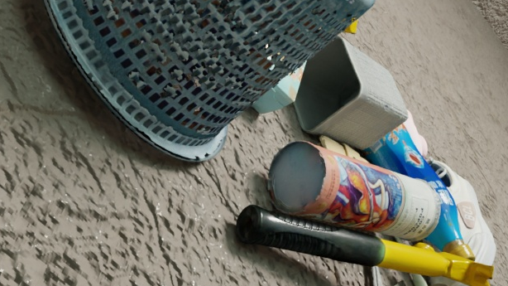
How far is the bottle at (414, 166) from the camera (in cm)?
91.6
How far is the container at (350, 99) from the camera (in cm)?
89.7
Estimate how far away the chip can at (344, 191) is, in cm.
77.2
